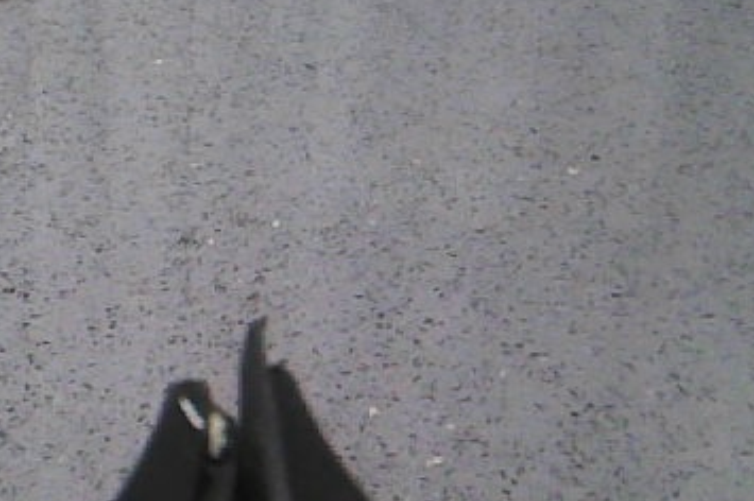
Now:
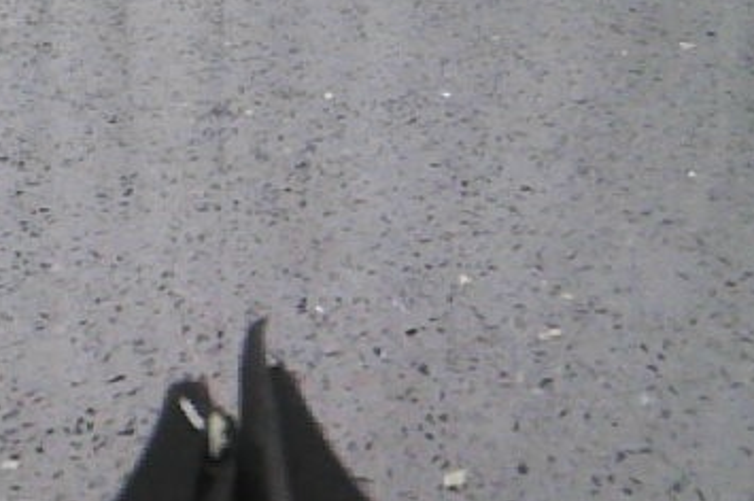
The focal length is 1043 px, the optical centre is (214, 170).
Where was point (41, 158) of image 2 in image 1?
[41, 289]
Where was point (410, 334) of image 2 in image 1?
hidden
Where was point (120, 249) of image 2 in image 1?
[107, 381]
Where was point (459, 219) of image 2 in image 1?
[374, 351]
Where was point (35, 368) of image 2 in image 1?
[44, 494]
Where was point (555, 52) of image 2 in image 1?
[465, 176]
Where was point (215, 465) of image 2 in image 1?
on the gripper
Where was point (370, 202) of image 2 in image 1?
[305, 335]
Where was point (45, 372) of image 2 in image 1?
[53, 498]
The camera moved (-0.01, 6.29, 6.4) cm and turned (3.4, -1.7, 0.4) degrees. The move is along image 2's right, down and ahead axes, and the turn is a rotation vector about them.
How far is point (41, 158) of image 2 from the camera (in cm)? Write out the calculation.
In image 1: (41, 289)
Lens distortion: small
Corrected for the turn = (41, 289) rotated by (-3.4, 1.7, -0.4) degrees = (72, 353)
Disparity in y = 353 - 158 = 195 px
Pixels from centre = 353 - 170 = 183 px
Depth = (focal length × move down - pixels from centre × move ahead) / disparity = (1043 × 6.29 - 183 × 6.4) / 195 = (6560.47 - 1171.2) / 195 = 5389.27 / 195 = 27.6 cm
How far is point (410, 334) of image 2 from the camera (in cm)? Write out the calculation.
In image 1: hidden, so can't triangulate
Estimated depth ≈ 21.9 cm
